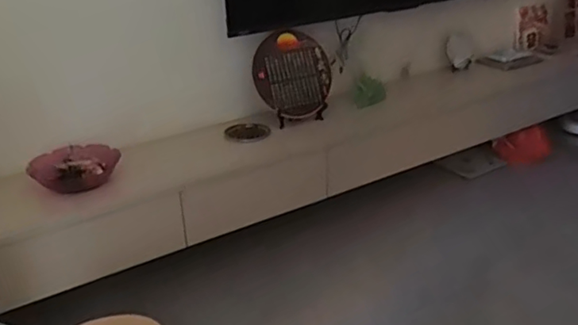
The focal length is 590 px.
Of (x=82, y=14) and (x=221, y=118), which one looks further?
(x=221, y=118)

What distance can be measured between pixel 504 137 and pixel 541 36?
45.0cm

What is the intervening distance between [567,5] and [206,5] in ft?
4.80

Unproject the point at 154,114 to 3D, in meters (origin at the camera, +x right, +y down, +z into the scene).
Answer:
(-0.400, -0.143, 1.750)

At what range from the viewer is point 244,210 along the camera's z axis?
186.9cm

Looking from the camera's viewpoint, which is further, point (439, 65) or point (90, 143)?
point (439, 65)

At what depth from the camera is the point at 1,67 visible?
1.53 metres

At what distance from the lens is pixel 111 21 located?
1.66 m

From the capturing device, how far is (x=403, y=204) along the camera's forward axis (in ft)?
7.43

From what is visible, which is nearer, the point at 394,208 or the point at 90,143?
the point at 90,143

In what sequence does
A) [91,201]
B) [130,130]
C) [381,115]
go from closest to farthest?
[91,201], [130,130], [381,115]

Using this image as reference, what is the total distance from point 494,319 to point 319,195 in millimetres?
625

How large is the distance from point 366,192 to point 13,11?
4.378 feet

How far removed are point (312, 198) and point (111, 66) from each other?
2.399 ft

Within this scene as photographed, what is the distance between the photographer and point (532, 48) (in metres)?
2.33

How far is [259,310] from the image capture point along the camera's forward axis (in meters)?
1.76

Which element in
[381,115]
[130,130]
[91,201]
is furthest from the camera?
[381,115]

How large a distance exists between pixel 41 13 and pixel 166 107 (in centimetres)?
42.1

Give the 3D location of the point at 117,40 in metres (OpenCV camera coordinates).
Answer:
(-0.491, -0.348, 1.679)

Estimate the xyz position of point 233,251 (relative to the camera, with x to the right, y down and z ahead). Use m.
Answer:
(-0.183, 0.293, 1.928)

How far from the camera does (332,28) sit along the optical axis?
80.41 inches

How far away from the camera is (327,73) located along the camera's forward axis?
1910 mm

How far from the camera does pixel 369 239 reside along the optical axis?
2.08 meters
